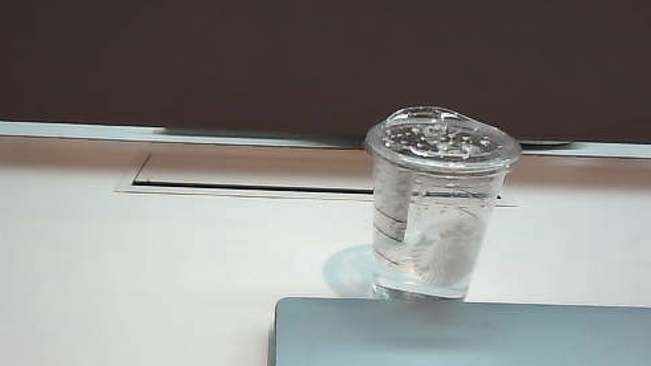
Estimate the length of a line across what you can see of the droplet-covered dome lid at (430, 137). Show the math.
Real size ≈ 9.0 cm
Opposite edges: (370, 132), (518, 146)
Size in the image = √((518 − 370)² + (146 − 132)²) = 149 px
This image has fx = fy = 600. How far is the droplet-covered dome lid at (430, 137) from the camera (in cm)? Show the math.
Distance from the camera = focal length × real size / size in the image = 600 × 9.0 / 149 = 36.2 cm
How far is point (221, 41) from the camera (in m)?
0.649
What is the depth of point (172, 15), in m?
0.636
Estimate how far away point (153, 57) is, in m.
0.659
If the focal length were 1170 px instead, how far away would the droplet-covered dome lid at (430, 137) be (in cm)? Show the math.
Distance from the camera = focal length × real size / size in the image = 1170 × 9.0 / 149 = 70.7 cm
